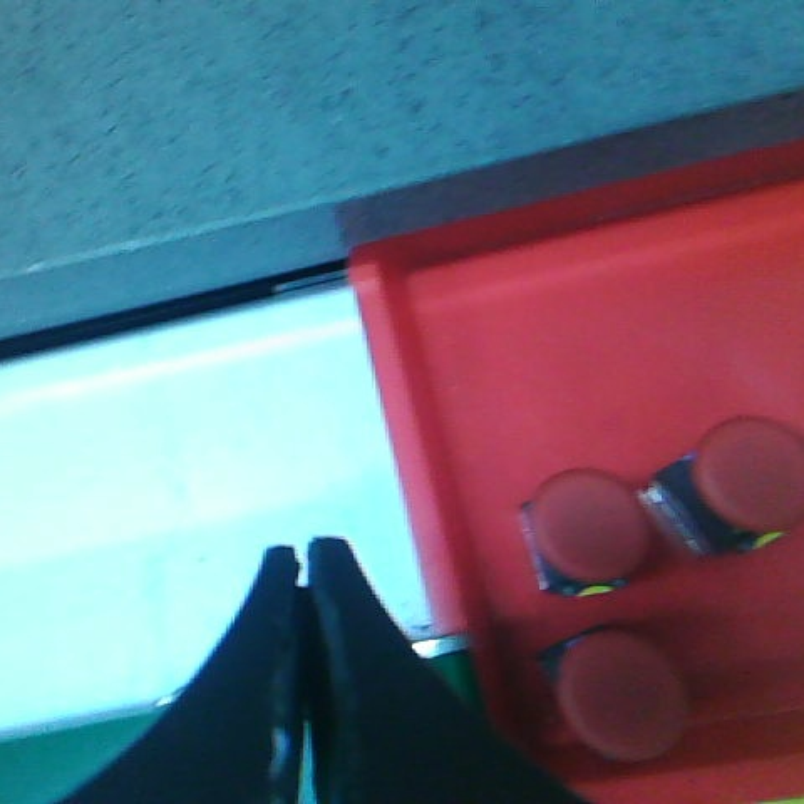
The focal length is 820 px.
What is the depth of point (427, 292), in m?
0.388
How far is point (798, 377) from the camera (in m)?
0.346
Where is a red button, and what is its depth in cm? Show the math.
Pixel: (756, 469)
Endpoints: (757, 417), (757, 531)
Apparent size = 531 - 417 = 114 px
Actual size ~ 3.7 cm
Depth = focal length * actual size / apparent size = 820 * 3.7 / 114 = 26.6 cm
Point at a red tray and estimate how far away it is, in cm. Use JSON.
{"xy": [548, 342], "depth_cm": 37.1}
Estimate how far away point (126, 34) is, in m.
0.346
